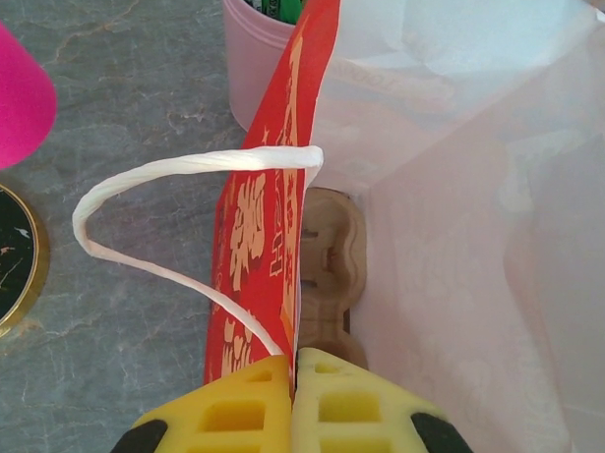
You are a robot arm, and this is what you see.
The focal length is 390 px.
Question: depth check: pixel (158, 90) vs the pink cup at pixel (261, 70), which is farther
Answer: Pixel (158, 90).

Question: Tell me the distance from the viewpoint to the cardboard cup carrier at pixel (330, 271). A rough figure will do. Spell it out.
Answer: Thirty-two centimetres.

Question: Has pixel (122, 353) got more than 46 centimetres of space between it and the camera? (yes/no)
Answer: No.

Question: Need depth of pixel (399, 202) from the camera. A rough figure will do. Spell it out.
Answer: Twenty-seven centimetres.

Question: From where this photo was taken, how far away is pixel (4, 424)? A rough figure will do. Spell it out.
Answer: Thirty centimetres.

